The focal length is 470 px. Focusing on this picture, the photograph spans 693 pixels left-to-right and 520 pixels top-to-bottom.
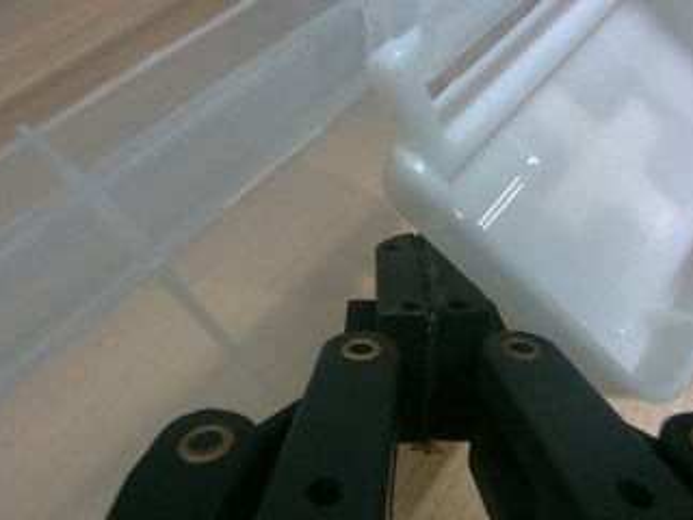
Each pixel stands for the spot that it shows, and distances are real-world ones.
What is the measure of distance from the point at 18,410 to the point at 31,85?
177mm

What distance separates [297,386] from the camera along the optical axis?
13.5cm

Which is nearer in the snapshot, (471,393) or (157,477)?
(157,477)

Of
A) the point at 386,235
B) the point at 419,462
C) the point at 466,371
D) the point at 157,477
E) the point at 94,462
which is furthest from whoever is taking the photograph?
the point at 386,235

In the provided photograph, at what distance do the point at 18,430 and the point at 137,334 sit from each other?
0.133 feet

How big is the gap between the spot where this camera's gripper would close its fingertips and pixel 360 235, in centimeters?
5.2

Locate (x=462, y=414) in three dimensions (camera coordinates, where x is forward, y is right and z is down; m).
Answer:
(0.080, 0.020, 0.027)

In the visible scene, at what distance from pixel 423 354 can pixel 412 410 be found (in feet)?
0.035

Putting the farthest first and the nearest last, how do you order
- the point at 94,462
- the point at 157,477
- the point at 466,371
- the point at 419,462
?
1. the point at 94,462
2. the point at 419,462
3. the point at 466,371
4. the point at 157,477

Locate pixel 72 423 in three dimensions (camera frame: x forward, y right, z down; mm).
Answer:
(139, -79, 47)

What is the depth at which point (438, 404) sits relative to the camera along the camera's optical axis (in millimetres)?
80

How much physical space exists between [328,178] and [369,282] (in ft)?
0.160

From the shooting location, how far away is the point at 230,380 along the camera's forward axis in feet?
0.457

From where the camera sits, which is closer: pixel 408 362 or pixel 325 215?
pixel 408 362

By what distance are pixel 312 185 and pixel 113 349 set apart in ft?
0.284

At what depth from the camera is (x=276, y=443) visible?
65 mm

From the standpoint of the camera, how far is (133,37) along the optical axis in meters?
0.255

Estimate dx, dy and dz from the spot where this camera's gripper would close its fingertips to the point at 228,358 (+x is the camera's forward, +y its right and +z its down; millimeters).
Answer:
(31, -51, 23)

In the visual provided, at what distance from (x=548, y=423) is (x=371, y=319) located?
0.040 meters

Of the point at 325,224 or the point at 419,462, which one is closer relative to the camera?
the point at 419,462

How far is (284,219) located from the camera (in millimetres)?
169

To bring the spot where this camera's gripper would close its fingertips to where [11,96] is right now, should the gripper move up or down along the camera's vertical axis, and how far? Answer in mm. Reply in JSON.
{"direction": "up", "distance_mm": 88}

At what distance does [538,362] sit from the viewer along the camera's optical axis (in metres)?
0.068

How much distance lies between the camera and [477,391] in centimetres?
7.6

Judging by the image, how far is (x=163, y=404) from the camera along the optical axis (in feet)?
0.453

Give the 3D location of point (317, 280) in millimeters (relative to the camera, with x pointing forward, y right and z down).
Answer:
(153, -9, 7)

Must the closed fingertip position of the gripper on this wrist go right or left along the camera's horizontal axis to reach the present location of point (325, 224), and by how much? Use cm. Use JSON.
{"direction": "left", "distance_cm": 2.3}
